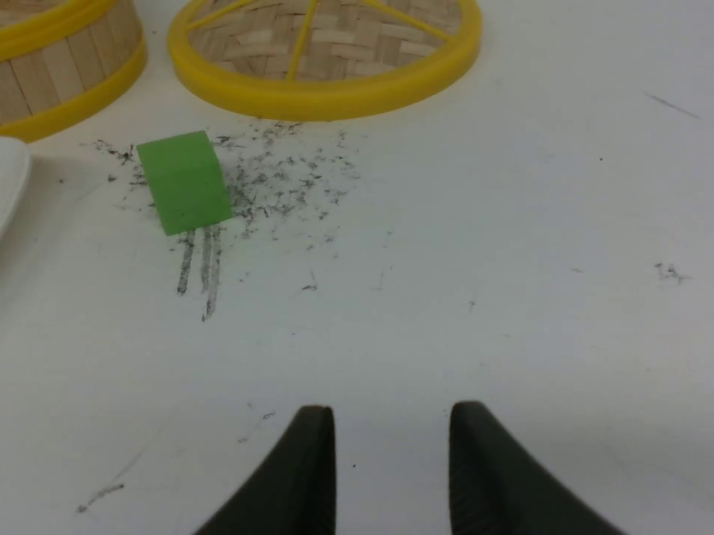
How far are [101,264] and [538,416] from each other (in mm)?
213

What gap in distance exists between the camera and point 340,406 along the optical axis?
25.8 cm

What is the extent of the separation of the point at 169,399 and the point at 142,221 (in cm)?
12.0

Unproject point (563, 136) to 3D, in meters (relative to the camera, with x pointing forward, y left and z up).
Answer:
(0.390, -0.119, 0.076)

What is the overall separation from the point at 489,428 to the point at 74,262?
0.905 feet

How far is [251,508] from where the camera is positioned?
82 millimetres

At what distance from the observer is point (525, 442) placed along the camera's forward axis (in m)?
0.243

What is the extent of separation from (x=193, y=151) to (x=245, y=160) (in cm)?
5.8

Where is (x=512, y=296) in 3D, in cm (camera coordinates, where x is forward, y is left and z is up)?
(29.7, -6.9, -1.3)

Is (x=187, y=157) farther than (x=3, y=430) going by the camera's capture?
Yes

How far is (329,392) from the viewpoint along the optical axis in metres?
0.264

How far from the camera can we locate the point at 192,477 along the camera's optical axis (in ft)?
0.786

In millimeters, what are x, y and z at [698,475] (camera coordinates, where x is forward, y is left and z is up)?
(229, -116, -71)

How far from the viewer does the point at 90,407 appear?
265 millimetres

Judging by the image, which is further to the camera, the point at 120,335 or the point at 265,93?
the point at 265,93

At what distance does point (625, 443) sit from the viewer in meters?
0.240

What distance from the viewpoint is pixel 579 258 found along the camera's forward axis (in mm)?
313

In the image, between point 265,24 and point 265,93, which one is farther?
point 265,24

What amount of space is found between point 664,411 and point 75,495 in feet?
0.703

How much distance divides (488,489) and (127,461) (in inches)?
7.61

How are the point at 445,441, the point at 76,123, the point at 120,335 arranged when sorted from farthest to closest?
the point at 76,123
the point at 120,335
the point at 445,441

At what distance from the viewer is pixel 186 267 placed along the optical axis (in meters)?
0.323

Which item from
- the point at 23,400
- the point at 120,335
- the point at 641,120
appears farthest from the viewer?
the point at 641,120
